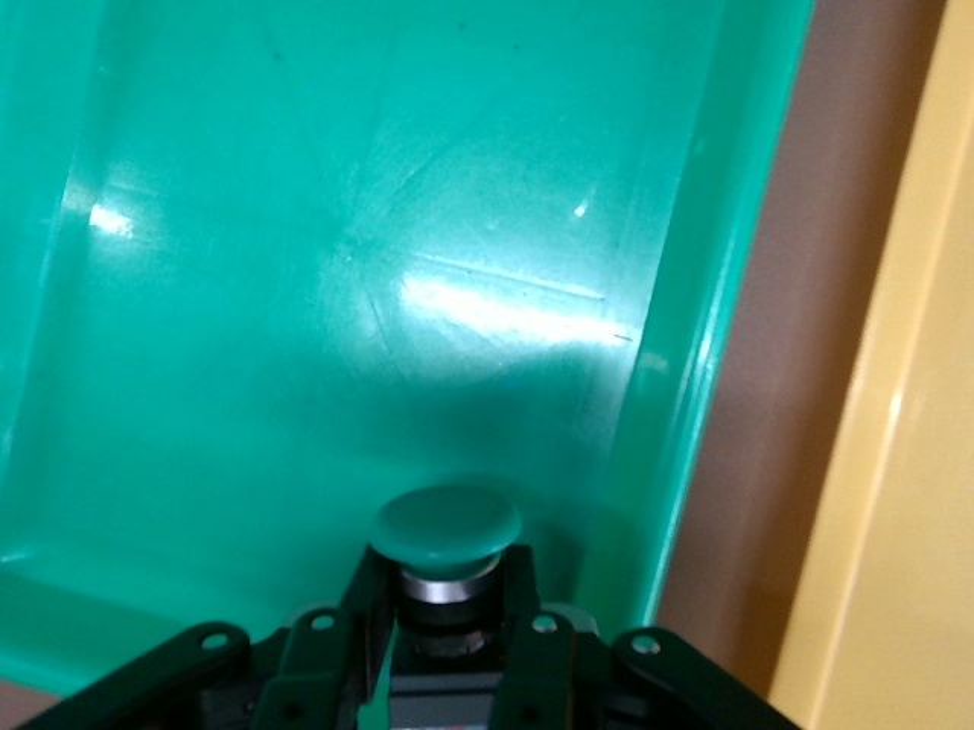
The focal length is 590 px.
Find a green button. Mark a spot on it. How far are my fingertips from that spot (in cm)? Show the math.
Where the fingertips would meet: at (452, 581), depth ≈ 16.4 cm
Green button: at (442, 531), depth ≈ 14.4 cm
Forward = object depth − fingertip depth = 14.4 − 16.4 = -2.0 cm
Right of the fingertips ≈ -0.1 cm
Down from the fingertips ≈ -2.0 cm
Straight-line distance = √(forward² + right² + down²) = √((-2.0)² + (-0.1)² + (-2.0)²) = 2.8 cm
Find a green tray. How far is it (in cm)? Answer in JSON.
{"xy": [343, 254], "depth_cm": 20.4}
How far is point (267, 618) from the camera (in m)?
0.208
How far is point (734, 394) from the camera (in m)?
0.195
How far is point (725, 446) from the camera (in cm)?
19.6
